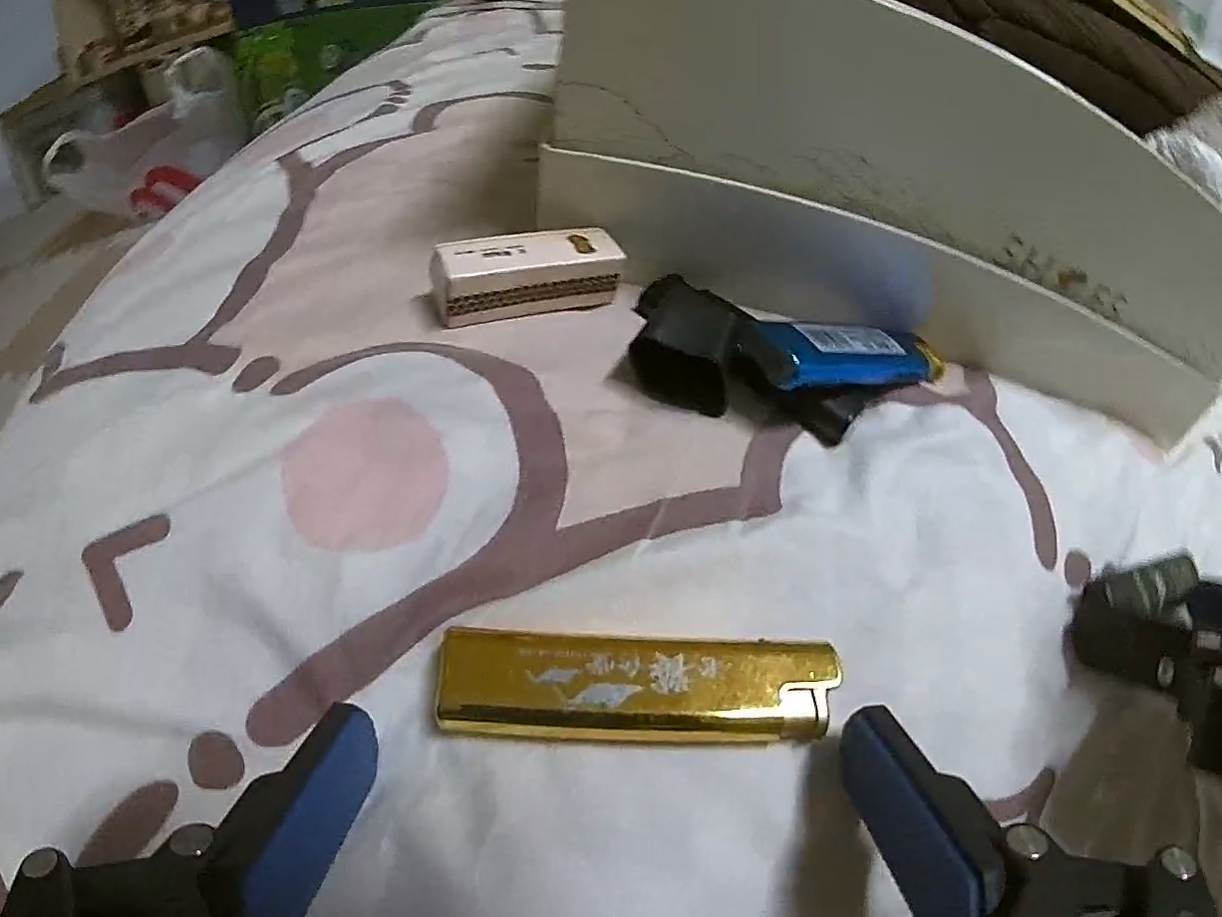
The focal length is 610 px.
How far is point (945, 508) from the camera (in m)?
0.15
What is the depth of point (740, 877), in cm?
9.7
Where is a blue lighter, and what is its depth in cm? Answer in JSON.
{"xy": [850, 353], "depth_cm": 15.6}
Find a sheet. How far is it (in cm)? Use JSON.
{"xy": [412, 480], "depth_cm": 13.6}
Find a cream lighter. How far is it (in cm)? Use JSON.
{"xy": [627, 686], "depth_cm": 11.1}
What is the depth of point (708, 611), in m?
0.13
